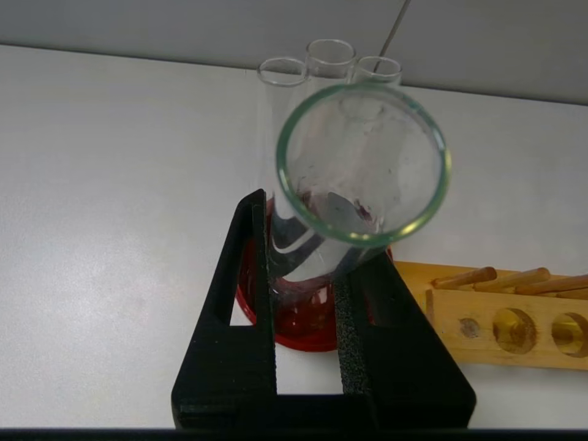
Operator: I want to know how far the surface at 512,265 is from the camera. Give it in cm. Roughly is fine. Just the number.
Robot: 32
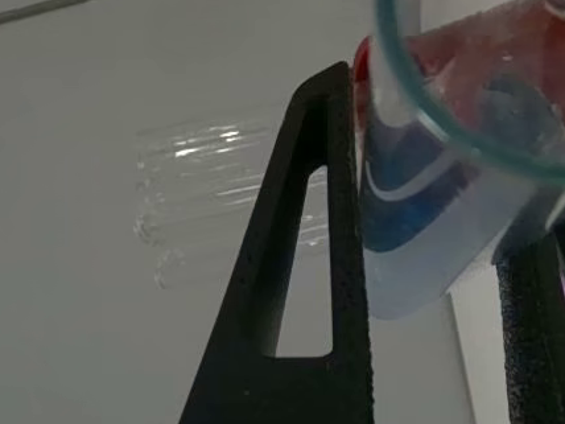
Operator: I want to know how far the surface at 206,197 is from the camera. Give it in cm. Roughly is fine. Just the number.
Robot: 29
